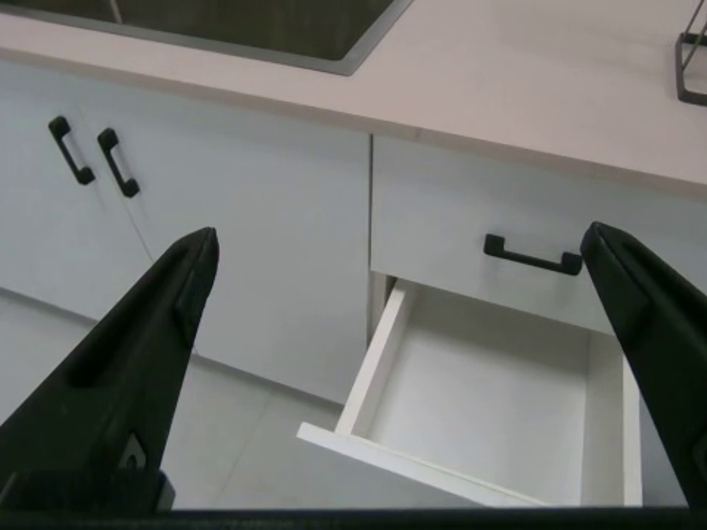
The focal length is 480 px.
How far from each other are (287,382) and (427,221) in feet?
1.740

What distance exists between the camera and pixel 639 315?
102 mm

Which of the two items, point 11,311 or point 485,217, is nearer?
point 485,217

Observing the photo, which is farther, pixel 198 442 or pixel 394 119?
pixel 198 442

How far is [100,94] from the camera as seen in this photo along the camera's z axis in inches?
22.79

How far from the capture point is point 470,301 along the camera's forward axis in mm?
797

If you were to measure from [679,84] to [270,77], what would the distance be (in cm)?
42.1

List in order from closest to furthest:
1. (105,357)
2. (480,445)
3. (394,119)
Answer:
1. (105,357)
2. (394,119)
3. (480,445)

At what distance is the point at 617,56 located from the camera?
0.557m

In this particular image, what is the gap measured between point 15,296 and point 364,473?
1.102 meters

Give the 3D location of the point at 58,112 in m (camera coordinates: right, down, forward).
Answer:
(-0.378, -0.196, 0.629)

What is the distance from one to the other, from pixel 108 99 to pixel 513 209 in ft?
1.592

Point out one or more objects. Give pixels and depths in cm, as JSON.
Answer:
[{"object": "open drawer", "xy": [491, 398], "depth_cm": 69.5}]

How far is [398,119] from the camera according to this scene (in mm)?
451

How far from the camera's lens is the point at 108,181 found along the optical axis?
696mm

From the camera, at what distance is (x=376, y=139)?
48.6 cm

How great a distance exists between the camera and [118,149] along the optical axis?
0.635 m

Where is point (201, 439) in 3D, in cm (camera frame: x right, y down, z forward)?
(-31.0, 35.6, 98.2)
